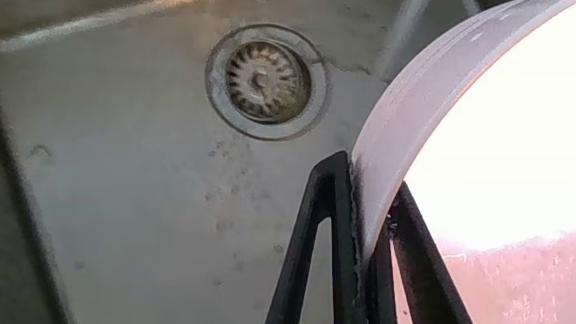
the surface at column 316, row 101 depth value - 0.546 m
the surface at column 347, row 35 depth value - 0.571 m
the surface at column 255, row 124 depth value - 0.535 m
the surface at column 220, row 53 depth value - 0.551 m
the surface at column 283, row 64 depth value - 0.557 m
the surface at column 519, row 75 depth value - 0.148 m
